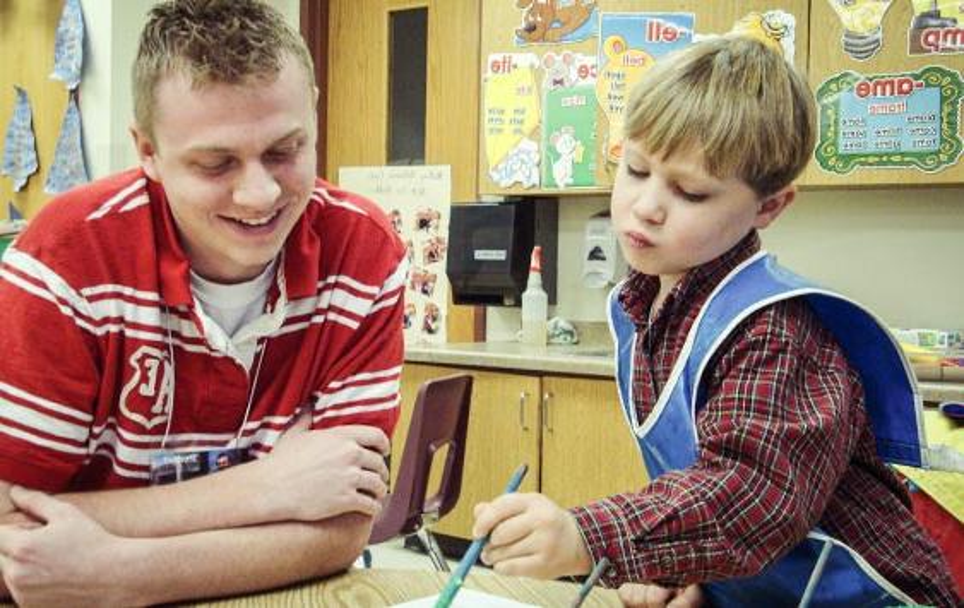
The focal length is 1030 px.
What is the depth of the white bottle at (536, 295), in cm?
374.8
